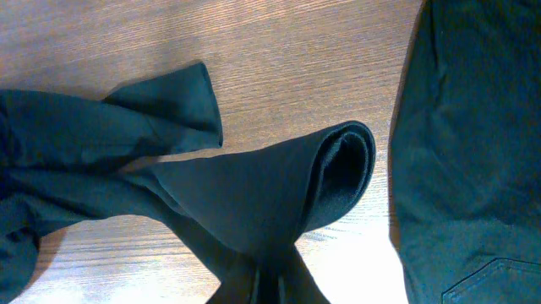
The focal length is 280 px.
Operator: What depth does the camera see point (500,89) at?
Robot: roughly 29.7 centimeters
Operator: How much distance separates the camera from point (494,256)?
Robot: roughly 29.8 centimeters
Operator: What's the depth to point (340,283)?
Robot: roughly 33.1 centimeters
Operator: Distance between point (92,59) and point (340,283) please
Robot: roughly 42.4 centimeters
